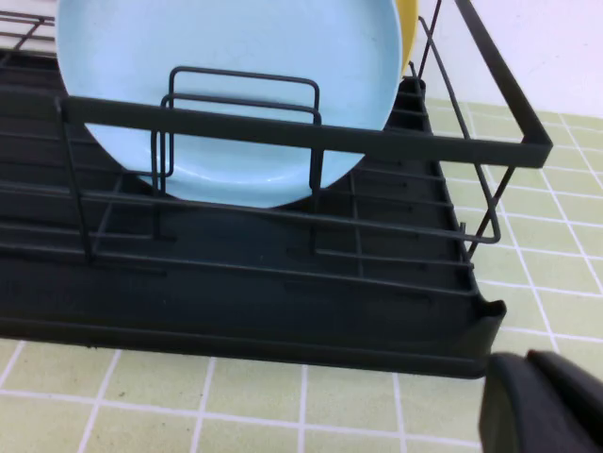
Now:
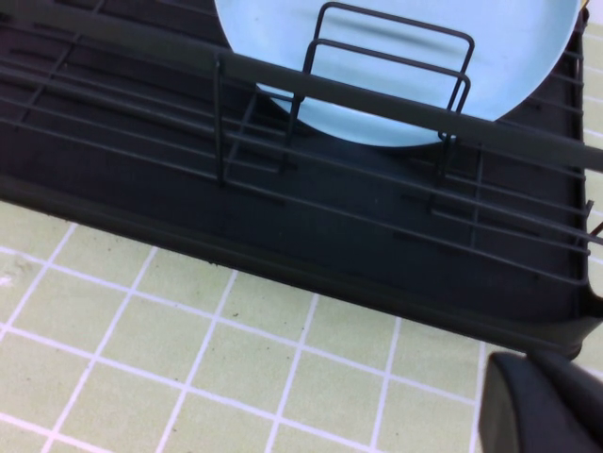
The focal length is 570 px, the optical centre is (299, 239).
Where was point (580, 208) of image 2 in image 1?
[455, 230]
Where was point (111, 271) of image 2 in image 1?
out of view
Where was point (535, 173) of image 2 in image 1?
[408, 212]
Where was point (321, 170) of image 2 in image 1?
[201, 237]
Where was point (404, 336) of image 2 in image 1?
[313, 382]
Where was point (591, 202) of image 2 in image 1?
[463, 224]
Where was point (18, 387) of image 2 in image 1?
out of view
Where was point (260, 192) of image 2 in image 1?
[138, 266]
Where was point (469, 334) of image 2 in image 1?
[379, 368]
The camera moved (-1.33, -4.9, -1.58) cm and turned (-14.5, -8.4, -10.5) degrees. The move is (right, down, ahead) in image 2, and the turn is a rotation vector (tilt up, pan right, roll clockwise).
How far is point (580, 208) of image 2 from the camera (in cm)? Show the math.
Same point in image 1: (455, 230)
Lens distortion: small
With the camera's turn undone = (455, 230) rotated by (14.5, 8.4, 10.5) degrees = (569, 118)
Disparity in y = 118 - 208 = -90 px
Pixels from centre = 118 - 239 = -121 px
Depth = (focal length × move down - pixels from centre × move ahead) / disparity = (570 × (-4.9) - (-121) × (-1.58)) / (-90) = (-2793 - 191.18) / (-90) = -2984.18 / (-90) = 33.2 cm
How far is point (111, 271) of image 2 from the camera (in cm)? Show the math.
Same point in image 1: out of view, so can't triangulate
Depth by eye ≈ 29.4 cm
